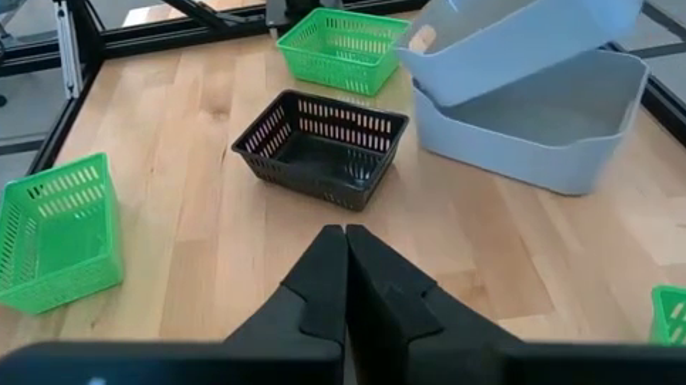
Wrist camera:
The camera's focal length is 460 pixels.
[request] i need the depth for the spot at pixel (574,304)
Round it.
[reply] 15 inches
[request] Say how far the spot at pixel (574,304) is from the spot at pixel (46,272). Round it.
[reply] 19 inches
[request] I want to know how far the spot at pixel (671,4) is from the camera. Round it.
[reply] 89 inches
